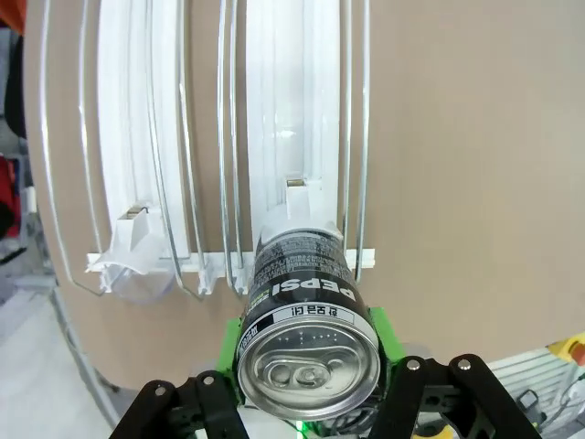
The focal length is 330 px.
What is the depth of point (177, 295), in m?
0.275
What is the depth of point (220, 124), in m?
0.224
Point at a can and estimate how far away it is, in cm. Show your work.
Location: (307, 356)
Opposite edges: (242, 328), (370, 322)
Size in the image = √((370 − 242)² + (328 − 322)²) = 128 px
Real size ≈ 4.7 cm
Distance from the camera = focal length × real size ÷ size in the image = 330 × 4.7 ÷ 128 = 12.1 cm
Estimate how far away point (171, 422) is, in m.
0.092
